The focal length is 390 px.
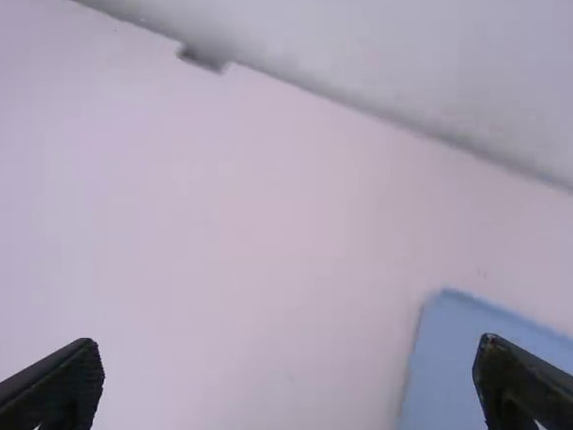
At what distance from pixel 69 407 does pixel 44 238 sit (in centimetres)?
34.1

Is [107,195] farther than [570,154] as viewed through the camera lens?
No

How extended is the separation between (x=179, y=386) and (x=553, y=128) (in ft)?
1.64

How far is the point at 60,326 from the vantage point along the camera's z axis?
1.090 ft

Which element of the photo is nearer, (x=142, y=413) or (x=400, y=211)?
(x=142, y=413)

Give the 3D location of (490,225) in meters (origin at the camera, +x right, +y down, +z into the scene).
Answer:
(0.238, 0.012, 0.452)

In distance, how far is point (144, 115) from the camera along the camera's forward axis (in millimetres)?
456

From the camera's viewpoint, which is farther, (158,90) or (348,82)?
(348,82)

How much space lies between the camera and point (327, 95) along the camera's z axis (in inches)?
21.49

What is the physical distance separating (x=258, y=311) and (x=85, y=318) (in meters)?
0.15

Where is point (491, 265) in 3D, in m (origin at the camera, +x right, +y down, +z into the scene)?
(0.225, 0.055, 0.425)

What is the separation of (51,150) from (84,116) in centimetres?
5.6

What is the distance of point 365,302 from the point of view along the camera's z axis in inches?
15.10

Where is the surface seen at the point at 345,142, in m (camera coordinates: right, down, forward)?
(0.074, -0.090, 0.482)

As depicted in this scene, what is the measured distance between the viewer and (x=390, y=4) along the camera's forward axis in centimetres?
41.8

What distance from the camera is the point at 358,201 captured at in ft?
1.45

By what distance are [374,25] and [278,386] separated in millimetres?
396

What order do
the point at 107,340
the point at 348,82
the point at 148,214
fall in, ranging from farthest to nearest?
the point at 348,82 → the point at 148,214 → the point at 107,340

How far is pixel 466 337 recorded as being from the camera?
14.80 inches

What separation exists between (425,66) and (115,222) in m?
0.39

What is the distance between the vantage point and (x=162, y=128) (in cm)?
45.1

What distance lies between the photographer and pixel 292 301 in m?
0.37

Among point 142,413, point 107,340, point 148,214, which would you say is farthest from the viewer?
point 148,214
